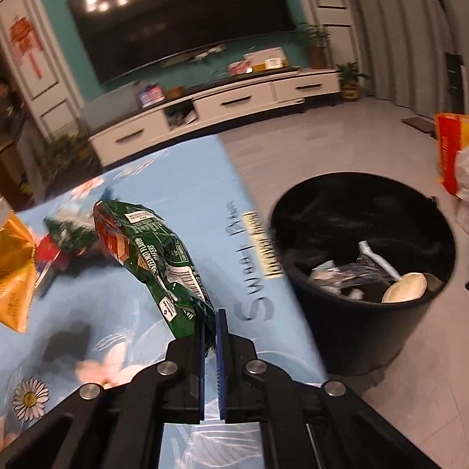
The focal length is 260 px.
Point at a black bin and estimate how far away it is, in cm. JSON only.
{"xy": [319, 222], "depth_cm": 34.2}
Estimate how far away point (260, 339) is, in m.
0.196
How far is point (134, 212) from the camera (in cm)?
16.2
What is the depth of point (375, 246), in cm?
32.8
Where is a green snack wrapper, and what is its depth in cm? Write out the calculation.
Location: (131, 232)
Edge pixels: (137, 278), (181, 241)
Apparent size = √((181 - 137)² + (278 - 241)²) = 57 px
Actual size ≈ 3.5 cm
Distance from the camera = focal length · actual size / apparent size = 260 · 3.5 / 57 = 16.0 cm
